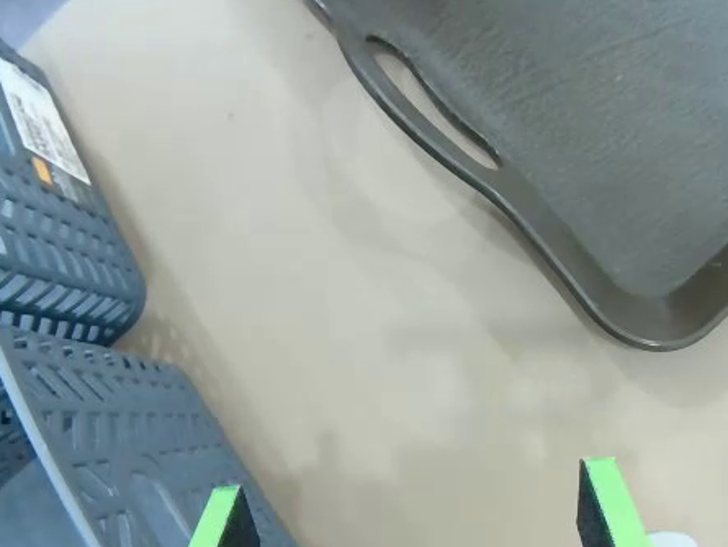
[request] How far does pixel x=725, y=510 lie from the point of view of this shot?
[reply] 20.5 centimeters.
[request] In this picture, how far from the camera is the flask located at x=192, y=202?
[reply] No flask in view.
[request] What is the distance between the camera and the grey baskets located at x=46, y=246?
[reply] 20.6 centimeters.
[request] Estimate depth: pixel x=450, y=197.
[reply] 25.4 centimeters.
